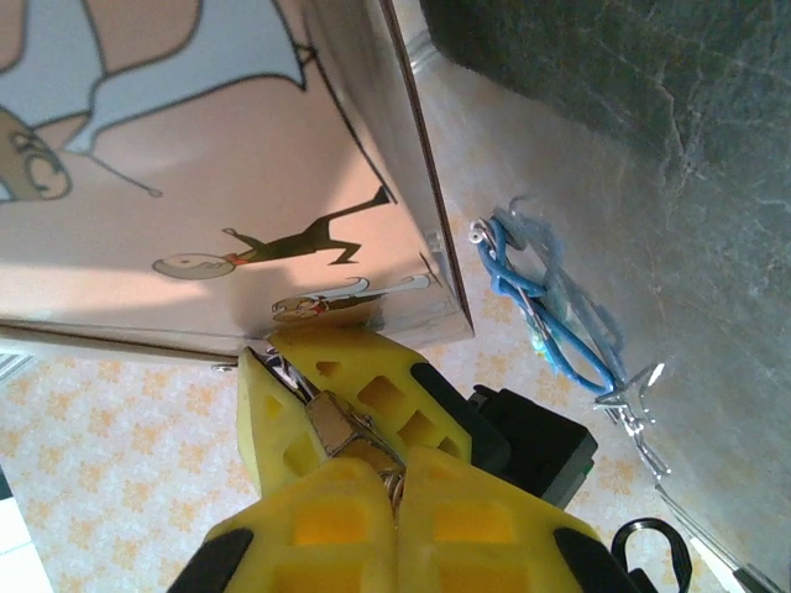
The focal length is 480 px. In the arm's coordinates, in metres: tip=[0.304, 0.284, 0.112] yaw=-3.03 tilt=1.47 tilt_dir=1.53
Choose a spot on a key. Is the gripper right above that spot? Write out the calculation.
Key: pixel (387, 465)
Spot straight below the gripper: right of the image
Error right in the image: about -0.007 m
Error up in the image: about 0.007 m
Image right, in the arm's axes = (cos(yaw), sin(yaw)) = (cos(-3.03), sin(-3.03)) = (-0.994, -0.111)
Image up, in the arm's axes = (-sin(yaw), cos(yaw)) = (0.111, -0.994)
Move = error right * image right + error up * image up = -0.007 * (-0.994, -0.111) + 0.007 * (0.111, -0.994) = (0.008, -0.006) m
Goal = tip + move = (0.304, 0.284) + (0.008, -0.006) = (0.312, 0.278) m
Distance to move = sqrt(0.008^2 + (-0.006)^2) = 0.010 m
Lined up (within 0.02 m)? 0.010 < 0.02, so yes
